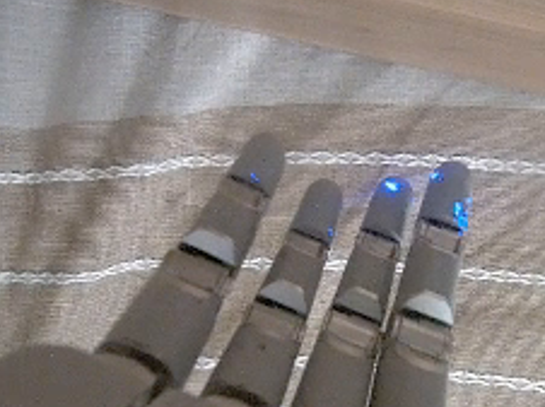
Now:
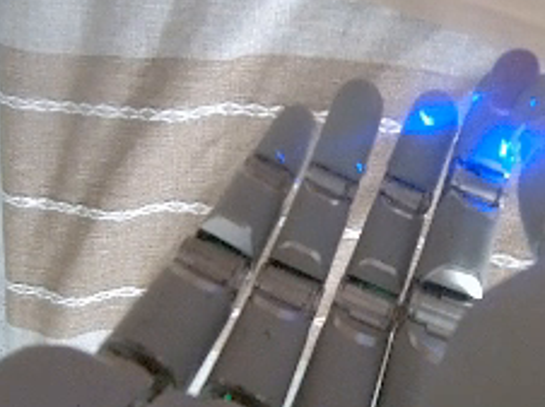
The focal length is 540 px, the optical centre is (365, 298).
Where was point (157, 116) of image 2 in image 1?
[125, 173]
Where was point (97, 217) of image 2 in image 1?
[63, 282]
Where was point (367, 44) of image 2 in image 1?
[324, 87]
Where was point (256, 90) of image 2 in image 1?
[221, 141]
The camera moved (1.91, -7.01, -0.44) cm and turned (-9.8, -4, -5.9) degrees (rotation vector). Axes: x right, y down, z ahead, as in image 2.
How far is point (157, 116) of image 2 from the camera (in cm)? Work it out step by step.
Match in image 1: (125, 173)
Lens distortion: small, but non-square pixels can throw off triangulation
Depth by eye ≈ 58.3 cm
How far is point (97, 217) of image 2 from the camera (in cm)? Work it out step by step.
Match in image 1: (63, 282)
Lens distortion: small, but non-square pixels can throw off triangulation
Depth by eye ≈ 63.7 cm
